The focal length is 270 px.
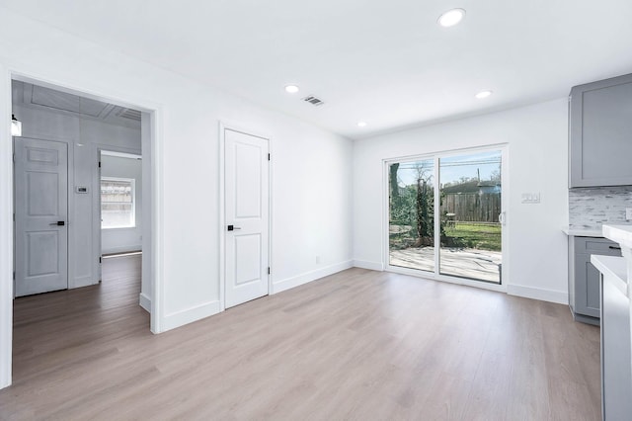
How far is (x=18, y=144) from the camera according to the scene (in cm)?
375

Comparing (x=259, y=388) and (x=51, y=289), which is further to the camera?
(x=51, y=289)

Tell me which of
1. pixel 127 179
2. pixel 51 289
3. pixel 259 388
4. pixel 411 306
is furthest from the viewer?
pixel 127 179

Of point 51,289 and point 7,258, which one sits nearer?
point 7,258

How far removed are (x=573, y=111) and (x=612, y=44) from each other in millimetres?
954

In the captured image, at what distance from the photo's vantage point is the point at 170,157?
9.05ft

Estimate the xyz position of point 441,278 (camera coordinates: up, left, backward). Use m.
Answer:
(-1.09, -2.03, -4.39)

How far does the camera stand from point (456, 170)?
4.34 meters

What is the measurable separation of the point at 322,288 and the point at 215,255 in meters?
1.69

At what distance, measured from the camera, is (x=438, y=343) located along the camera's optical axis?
2430 mm

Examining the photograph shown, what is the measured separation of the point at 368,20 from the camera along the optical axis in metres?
2.00

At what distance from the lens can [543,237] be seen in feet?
11.6

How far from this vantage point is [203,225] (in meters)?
3.04

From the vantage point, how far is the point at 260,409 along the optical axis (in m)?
1.65

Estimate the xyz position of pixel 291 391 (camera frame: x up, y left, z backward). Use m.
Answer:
(-1.21, 0.16, -1.82)

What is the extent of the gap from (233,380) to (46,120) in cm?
463

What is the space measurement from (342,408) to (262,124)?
3238mm

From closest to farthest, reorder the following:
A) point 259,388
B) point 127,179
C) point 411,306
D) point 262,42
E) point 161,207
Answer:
point 259,388, point 262,42, point 161,207, point 411,306, point 127,179

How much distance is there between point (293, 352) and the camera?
230cm

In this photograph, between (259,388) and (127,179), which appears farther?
(127,179)

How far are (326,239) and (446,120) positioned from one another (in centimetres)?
272

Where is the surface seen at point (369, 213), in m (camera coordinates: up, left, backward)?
(-0.07, -1.03, -5.21)

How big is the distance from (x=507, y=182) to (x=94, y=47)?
4896 millimetres
